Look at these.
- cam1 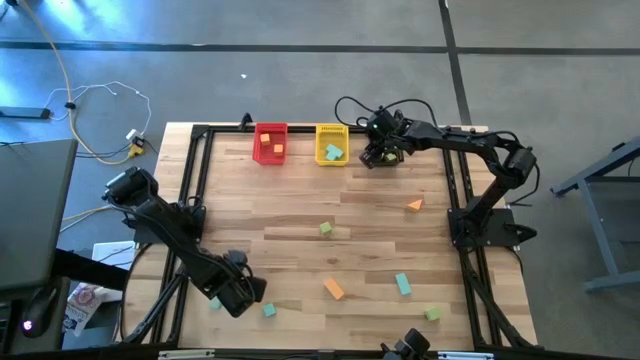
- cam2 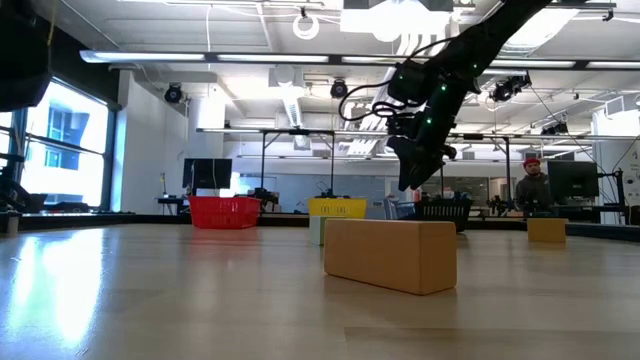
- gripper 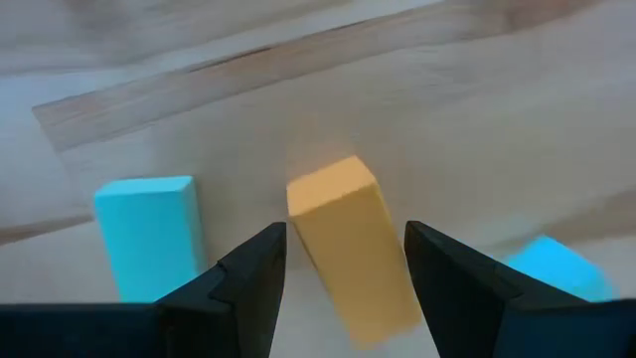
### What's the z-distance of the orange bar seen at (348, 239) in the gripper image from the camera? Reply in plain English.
Around 101 mm.

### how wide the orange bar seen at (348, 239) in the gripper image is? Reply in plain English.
About 27 mm, judging by the image.

